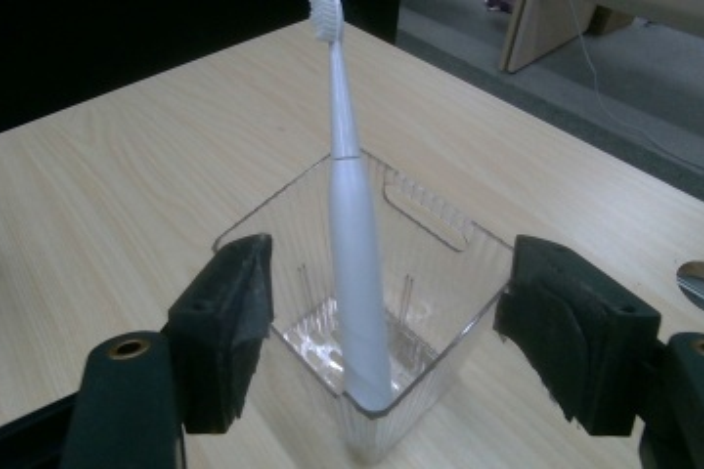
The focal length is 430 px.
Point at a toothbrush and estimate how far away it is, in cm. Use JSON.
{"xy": [352, 229], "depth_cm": 20.6}
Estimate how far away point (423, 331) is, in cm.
27.1
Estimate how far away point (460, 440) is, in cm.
23.7
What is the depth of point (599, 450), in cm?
23.2
